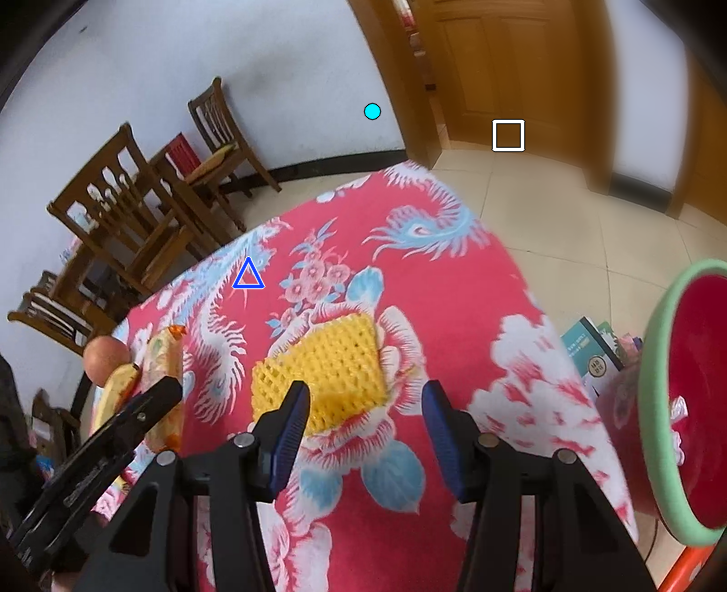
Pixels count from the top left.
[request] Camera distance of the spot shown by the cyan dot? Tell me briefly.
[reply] Somewhere near 1052 millimetres.
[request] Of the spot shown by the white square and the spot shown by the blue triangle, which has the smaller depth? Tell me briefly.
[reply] the spot shown by the blue triangle
